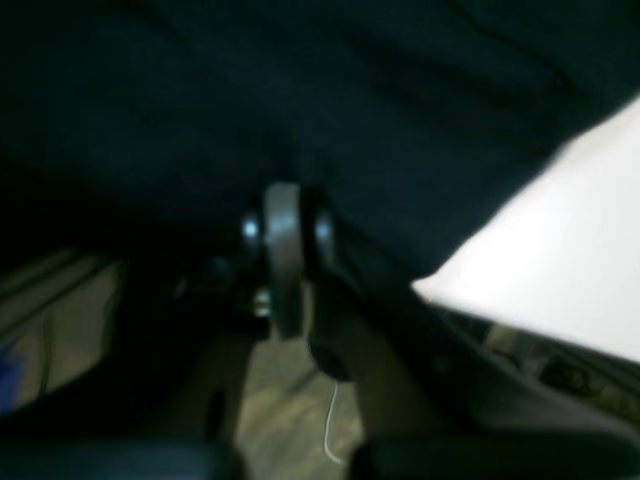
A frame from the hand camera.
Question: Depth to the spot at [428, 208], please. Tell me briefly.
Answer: The distance between the lens and the spot at [428, 208] is 13 cm.

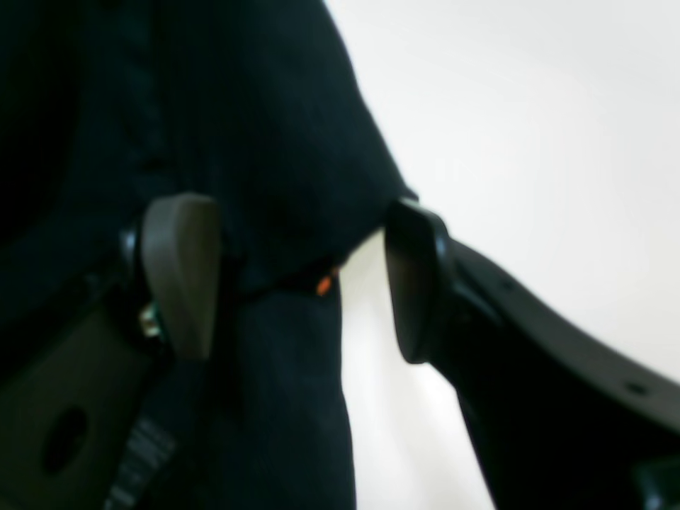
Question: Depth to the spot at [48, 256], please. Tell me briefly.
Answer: The distance between the lens and the spot at [48, 256] is 11 cm.

